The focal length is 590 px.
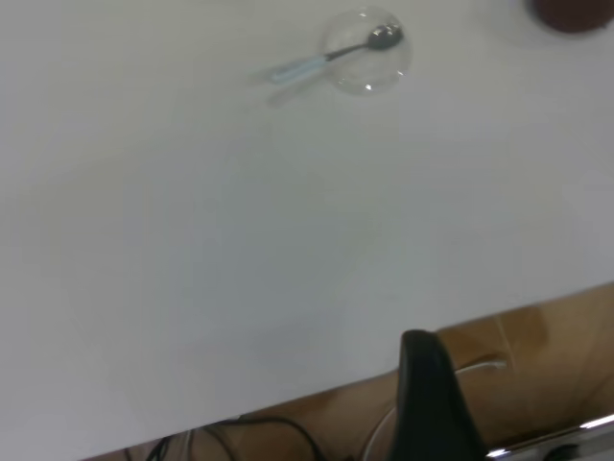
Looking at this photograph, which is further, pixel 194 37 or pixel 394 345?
pixel 194 37

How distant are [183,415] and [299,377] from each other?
3.94 inches

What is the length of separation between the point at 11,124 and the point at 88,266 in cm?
16.2

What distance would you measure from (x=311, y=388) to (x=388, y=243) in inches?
5.54

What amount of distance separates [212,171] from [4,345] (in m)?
0.23

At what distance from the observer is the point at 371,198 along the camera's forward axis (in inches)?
20.80

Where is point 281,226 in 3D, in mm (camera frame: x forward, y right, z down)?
(525, -29, -10)

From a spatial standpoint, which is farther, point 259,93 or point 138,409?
point 259,93

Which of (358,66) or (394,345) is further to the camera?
(358,66)

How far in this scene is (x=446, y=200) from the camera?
1.724ft

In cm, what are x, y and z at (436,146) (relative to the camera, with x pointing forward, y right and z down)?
(53.9, 11.3, -8.3)

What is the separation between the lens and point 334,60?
0.56 metres

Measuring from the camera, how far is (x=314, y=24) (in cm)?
57.5

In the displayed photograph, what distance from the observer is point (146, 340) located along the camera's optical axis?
0.50 m

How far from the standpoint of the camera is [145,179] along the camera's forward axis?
542mm

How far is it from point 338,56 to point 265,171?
5.30 inches

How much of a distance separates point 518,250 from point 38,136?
1.474 feet

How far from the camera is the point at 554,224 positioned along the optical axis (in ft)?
1.70

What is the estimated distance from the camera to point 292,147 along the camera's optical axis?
0.54m

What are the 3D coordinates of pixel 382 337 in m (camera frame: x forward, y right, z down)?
(0.497, 0.058, 0.085)

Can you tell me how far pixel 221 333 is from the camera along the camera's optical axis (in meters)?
0.50
